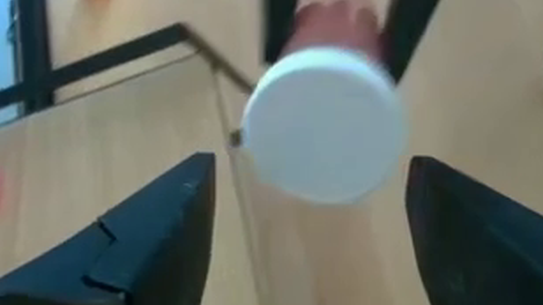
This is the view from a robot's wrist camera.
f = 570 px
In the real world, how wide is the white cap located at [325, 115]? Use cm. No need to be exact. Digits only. 3
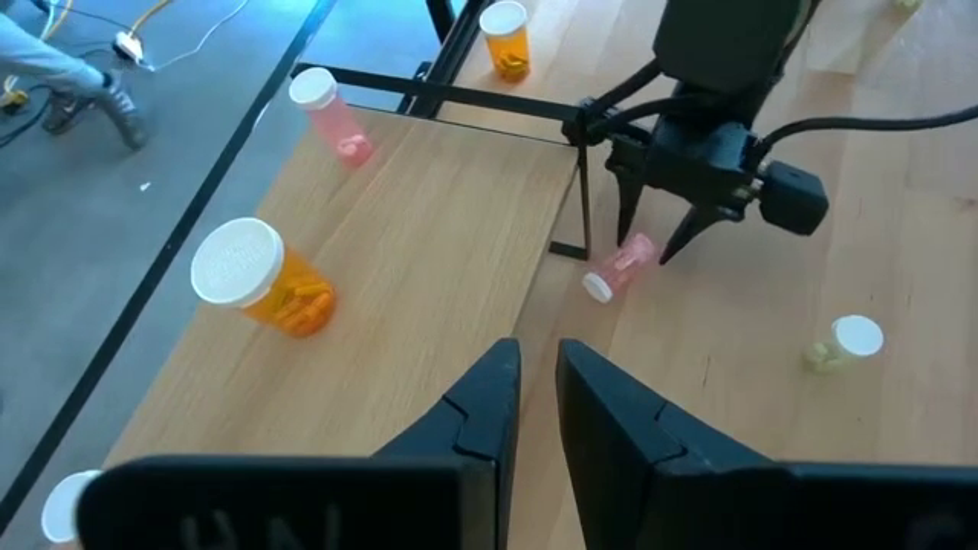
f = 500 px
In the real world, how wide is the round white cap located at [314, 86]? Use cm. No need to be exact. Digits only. 3
